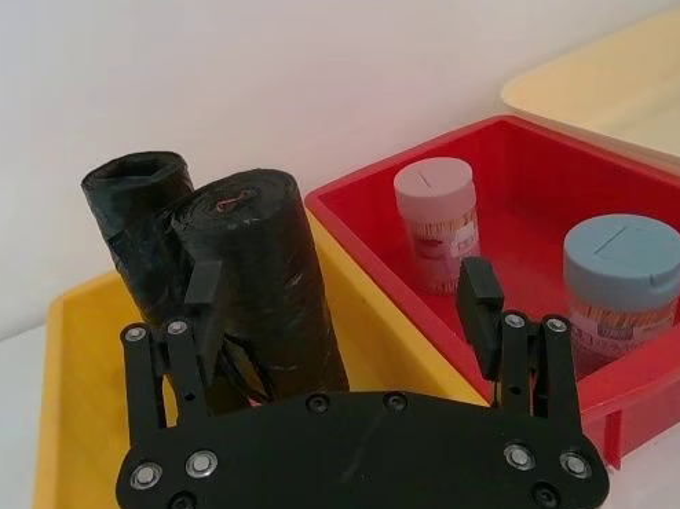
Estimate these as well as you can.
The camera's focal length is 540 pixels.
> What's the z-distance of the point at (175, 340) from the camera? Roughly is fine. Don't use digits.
six inches
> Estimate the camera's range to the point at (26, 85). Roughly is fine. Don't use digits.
fourteen inches
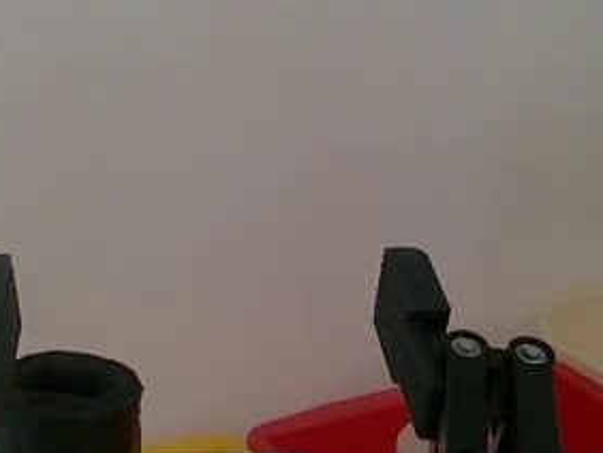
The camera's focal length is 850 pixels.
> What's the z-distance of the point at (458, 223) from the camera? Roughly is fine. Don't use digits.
twenty inches
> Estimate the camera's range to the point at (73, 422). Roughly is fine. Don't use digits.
nine inches
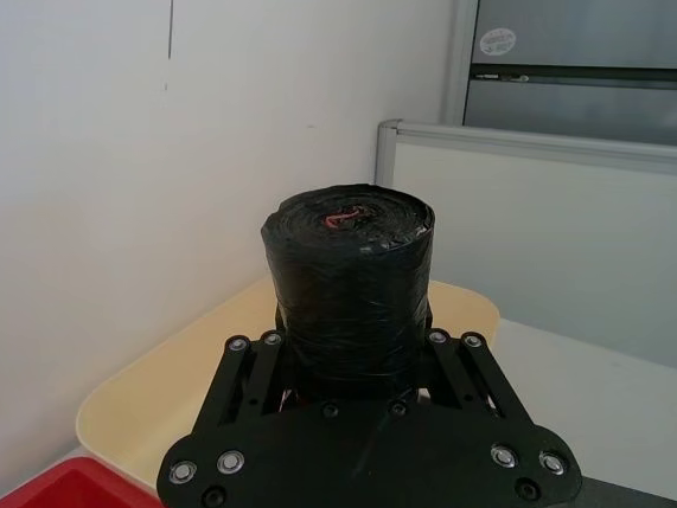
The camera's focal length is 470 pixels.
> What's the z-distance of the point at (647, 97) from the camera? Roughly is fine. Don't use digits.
twenty-seven inches
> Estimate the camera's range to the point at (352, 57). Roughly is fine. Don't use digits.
twenty-two inches
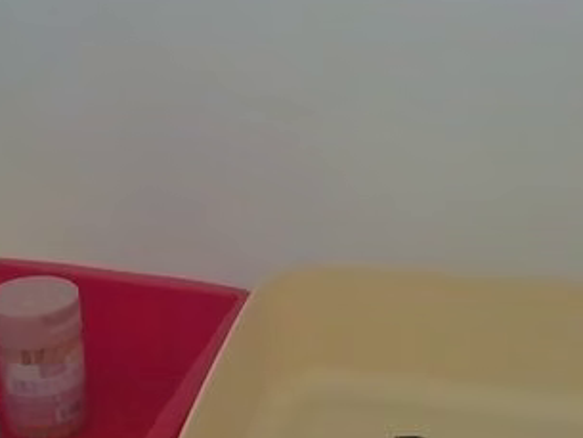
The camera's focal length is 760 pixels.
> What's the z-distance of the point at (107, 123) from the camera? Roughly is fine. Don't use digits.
nineteen inches
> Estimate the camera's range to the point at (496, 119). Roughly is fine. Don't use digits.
eighteen inches
